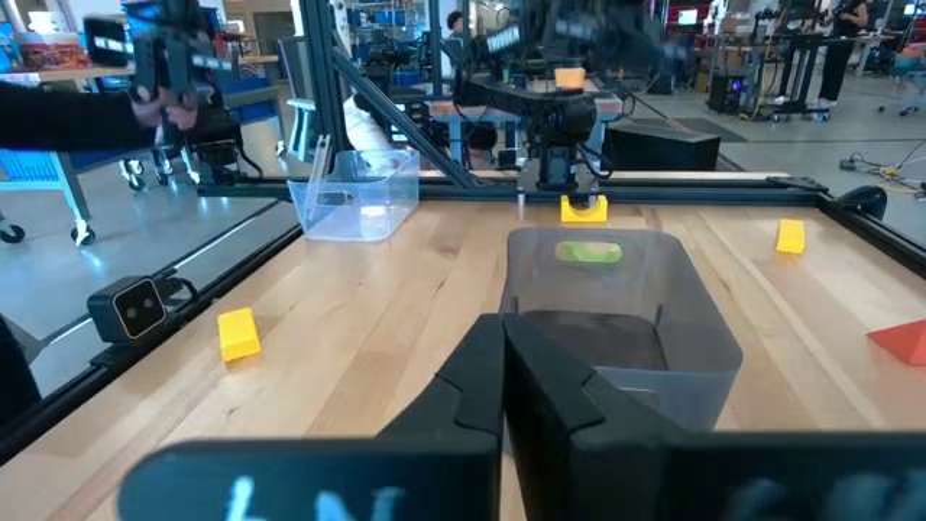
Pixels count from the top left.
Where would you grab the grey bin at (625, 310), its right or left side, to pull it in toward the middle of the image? Left
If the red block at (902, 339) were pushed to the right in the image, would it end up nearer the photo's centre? No
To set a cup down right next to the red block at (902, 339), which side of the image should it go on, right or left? Right
